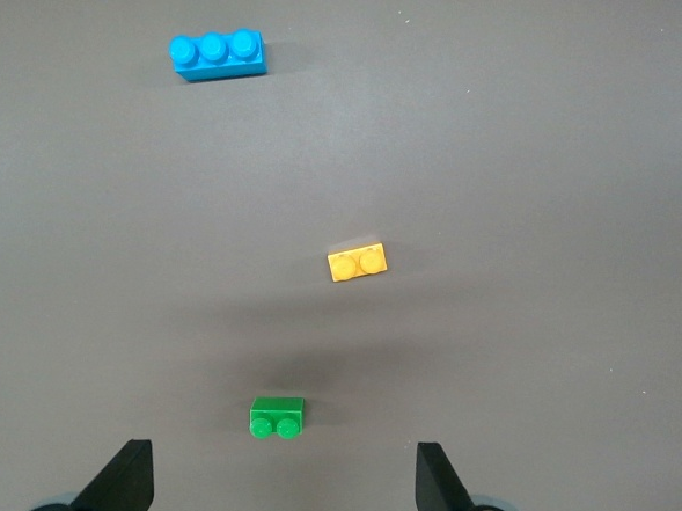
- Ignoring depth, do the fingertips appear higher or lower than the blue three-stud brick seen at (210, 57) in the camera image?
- The fingertips are lower in the camera image.
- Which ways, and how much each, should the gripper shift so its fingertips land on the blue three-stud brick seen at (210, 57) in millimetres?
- To get to the blue three-stud brick seen at (210, 57): 97 mm to the left, 266 mm up and 316 mm forward.
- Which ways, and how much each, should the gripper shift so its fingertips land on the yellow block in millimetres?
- To get to the yellow block: 66 mm to the right, 58 mm up and 334 mm forward.
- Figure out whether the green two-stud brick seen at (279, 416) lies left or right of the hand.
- Going by the photo, left.
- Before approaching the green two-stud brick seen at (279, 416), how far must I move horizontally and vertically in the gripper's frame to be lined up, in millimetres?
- To center the green two-stud brick seen at (279, 416) on the tool axis, the gripper moves 33 mm to the left and 129 mm down.
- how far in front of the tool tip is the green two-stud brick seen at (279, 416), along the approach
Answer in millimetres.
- About 361 mm along the axis.
